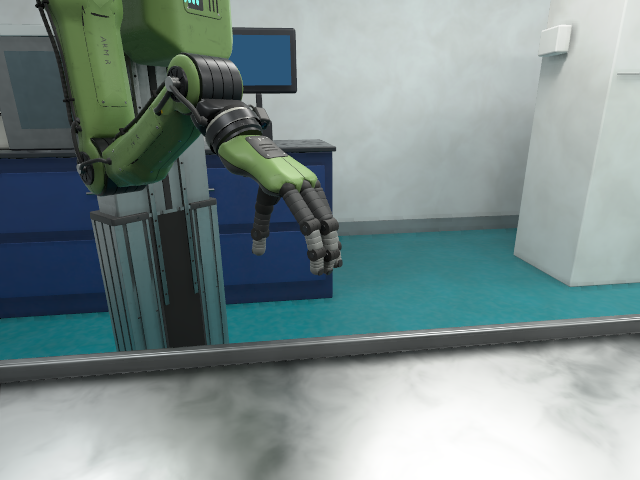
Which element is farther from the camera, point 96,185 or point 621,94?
point 621,94

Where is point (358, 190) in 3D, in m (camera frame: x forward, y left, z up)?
(3.876, -0.381, 0.490)

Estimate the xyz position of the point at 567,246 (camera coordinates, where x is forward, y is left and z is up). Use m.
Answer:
(2.732, -1.729, -0.045)

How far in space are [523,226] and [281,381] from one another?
127.94 inches

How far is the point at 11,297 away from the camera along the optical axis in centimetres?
234.9

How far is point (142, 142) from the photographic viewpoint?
51.5 centimetres

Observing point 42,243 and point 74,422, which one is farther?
point 42,243

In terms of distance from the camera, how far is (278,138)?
363.9 cm

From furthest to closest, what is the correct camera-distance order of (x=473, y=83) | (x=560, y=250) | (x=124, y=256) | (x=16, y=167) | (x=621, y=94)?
(x=473, y=83)
(x=560, y=250)
(x=621, y=94)
(x=16, y=167)
(x=124, y=256)

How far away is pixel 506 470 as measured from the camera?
344 mm

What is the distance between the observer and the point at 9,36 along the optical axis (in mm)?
2069

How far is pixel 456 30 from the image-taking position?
3540 millimetres

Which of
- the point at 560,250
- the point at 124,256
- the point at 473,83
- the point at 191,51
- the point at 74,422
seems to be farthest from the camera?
the point at 473,83

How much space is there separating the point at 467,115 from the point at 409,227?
1.213m

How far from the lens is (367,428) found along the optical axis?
0.392m

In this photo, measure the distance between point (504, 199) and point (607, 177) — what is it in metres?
1.578

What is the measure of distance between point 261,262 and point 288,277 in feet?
0.658

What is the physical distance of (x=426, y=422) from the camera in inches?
15.70

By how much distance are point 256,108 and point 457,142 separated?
12.162 ft

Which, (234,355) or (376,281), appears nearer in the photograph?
(234,355)

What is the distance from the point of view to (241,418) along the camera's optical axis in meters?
0.407

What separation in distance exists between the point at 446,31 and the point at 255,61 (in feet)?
6.508

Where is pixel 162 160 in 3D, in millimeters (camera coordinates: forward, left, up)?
(540, 217, 110)
